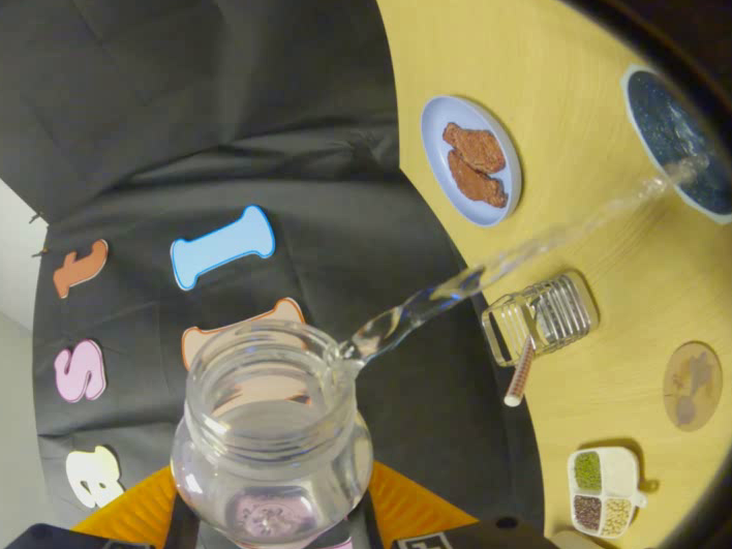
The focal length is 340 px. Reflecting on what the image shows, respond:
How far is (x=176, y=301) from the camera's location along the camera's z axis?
30.35 inches

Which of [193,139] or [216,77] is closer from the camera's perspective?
[216,77]

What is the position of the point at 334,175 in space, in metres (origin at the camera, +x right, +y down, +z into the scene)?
(-0.073, -0.318, 0.910)

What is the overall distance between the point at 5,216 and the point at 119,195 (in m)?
0.616

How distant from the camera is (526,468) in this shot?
20.44 inches

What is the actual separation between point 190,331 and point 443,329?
573 mm

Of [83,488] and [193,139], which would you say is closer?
[83,488]

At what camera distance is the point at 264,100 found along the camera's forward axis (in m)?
0.809

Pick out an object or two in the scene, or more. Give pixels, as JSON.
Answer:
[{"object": "clear stream", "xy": [516, 256]}, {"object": "straw", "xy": [520, 373]}, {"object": "small divided dish", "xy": [603, 493]}, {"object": "table", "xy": [537, 44]}, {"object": "glass mug", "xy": [542, 318]}, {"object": "bottle", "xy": [273, 437]}]

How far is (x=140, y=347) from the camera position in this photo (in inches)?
27.37

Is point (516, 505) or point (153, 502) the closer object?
point (153, 502)

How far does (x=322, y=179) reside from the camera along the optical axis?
90.4 centimetres

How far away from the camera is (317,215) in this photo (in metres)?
0.846

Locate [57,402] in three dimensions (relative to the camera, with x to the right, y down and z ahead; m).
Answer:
(-0.896, 0.410, 0.619)

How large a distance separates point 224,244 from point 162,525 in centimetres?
86.7

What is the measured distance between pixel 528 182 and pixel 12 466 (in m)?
2.123

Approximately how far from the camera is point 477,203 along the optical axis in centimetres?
47.3

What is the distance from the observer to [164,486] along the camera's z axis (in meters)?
0.082
